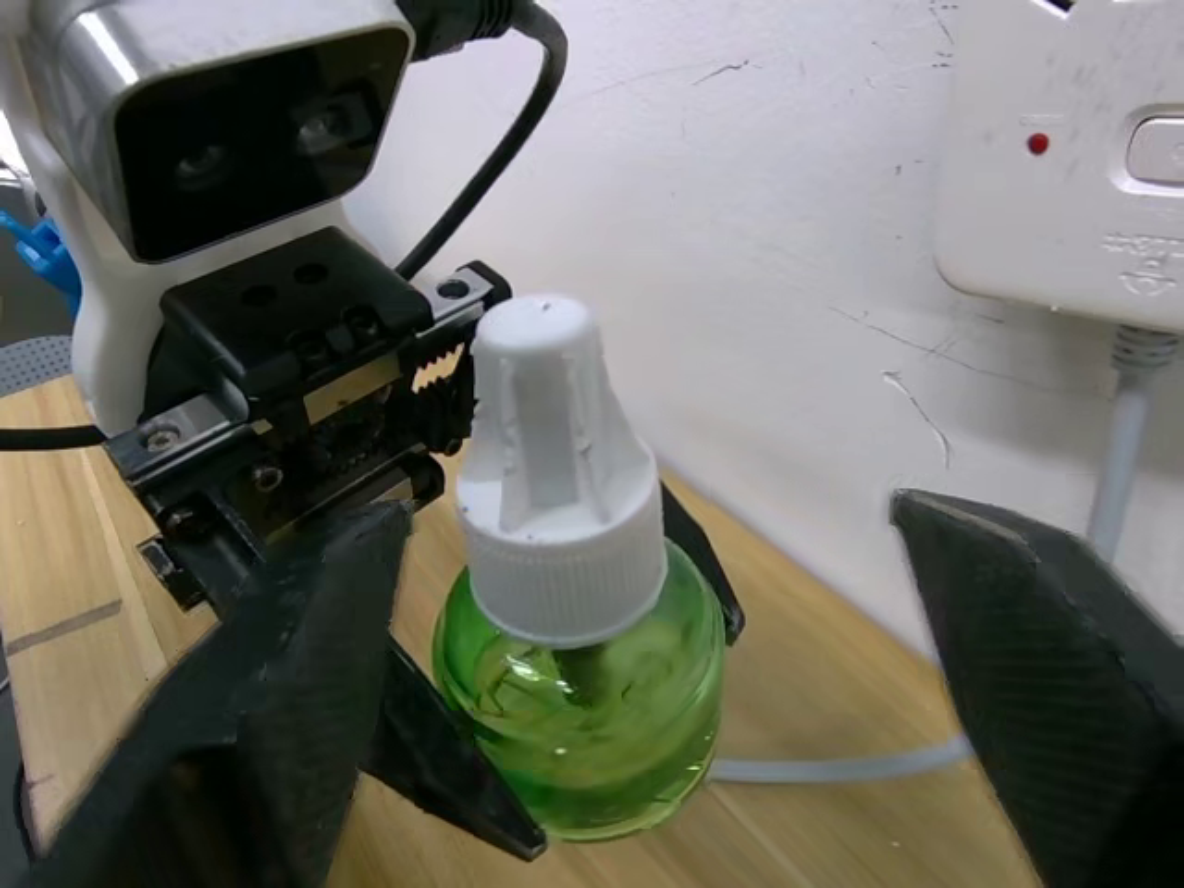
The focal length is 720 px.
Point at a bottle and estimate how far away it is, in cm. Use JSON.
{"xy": [578, 652], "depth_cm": 9.5}
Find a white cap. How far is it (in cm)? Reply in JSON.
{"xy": [557, 491], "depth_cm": 8.5}
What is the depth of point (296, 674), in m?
0.065
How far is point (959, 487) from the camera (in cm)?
25.0
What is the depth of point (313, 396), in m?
0.120
